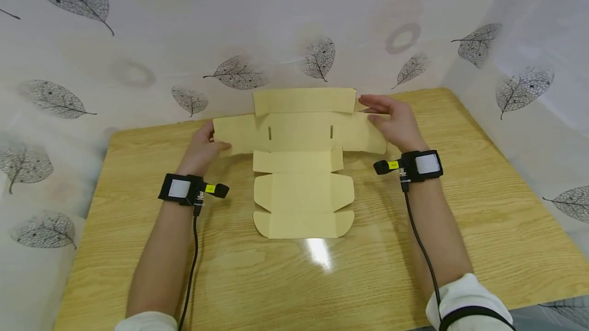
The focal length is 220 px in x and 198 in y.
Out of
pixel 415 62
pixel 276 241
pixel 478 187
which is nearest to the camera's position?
pixel 276 241

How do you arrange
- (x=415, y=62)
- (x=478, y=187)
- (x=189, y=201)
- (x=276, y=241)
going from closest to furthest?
(x=189, y=201) → (x=276, y=241) → (x=478, y=187) → (x=415, y=62)

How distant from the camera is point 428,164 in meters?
0.364

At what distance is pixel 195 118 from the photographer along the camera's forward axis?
0.627 m

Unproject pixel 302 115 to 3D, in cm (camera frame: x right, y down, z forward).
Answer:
(1.7, -12.5, 49.3)

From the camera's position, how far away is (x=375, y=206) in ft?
1.576

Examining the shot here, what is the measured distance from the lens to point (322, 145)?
52.0 cm

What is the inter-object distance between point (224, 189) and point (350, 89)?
1.117 ft

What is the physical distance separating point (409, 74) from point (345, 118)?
0.266 m

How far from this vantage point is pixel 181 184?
0.371 m

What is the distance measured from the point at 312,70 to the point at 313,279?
0.501 metres

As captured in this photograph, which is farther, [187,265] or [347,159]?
[347,159]

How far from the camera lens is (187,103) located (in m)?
0.554

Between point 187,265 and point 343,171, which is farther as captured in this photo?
point 343,171

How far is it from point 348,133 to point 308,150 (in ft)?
0.345

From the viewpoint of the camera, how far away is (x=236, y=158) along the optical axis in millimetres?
560

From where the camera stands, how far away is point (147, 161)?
54.9cm

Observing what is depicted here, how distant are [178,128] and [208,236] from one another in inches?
13.83

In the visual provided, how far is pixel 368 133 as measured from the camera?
1.560ft

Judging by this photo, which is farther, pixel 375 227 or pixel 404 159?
pixel 375 227

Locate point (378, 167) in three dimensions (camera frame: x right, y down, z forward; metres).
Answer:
(0.166, 0.005, 0.432)

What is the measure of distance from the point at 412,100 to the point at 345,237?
1.562ft

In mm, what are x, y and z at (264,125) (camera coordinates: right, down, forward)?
(-71, -101, 499)
